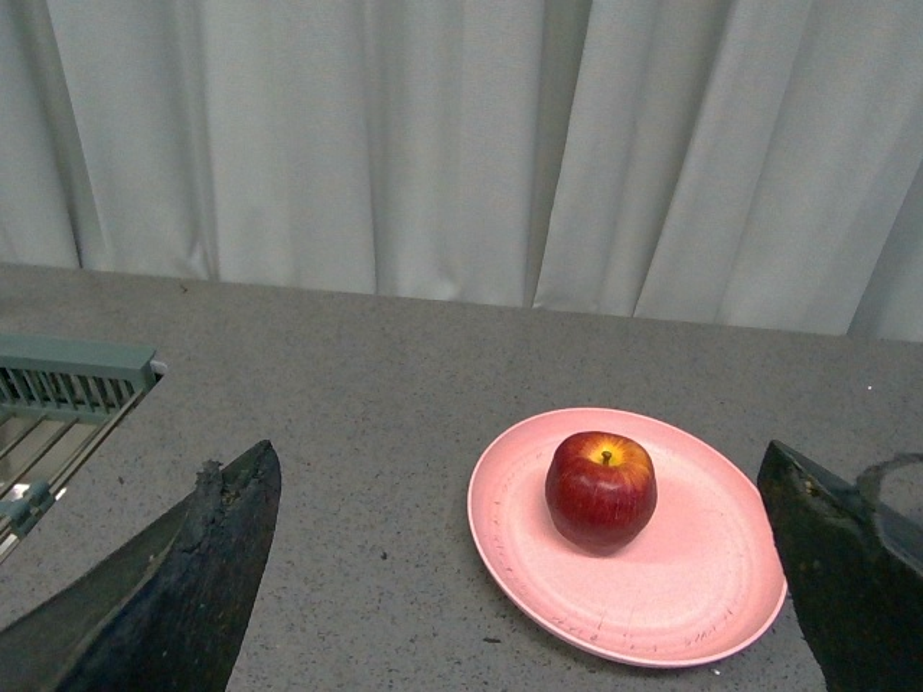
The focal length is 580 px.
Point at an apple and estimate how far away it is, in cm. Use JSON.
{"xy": [600, 482], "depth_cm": 37.7}
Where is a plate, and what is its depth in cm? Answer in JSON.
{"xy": [694, 590], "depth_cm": 39.3}
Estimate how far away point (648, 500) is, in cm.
38.3
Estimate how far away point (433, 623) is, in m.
0.369
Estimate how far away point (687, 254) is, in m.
0.662
